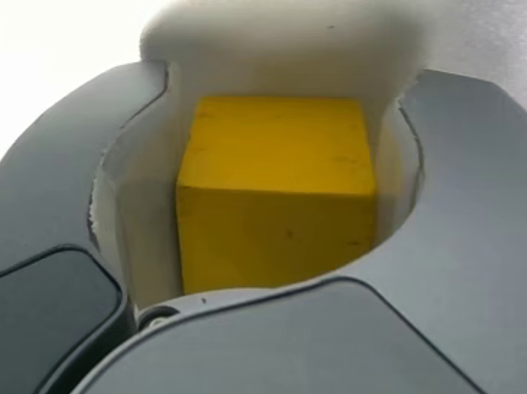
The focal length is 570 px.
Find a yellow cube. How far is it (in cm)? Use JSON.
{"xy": [276, 192], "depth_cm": 10.6}
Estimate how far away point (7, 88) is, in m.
0.149
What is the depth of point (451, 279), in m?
0.061
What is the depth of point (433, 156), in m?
0.078
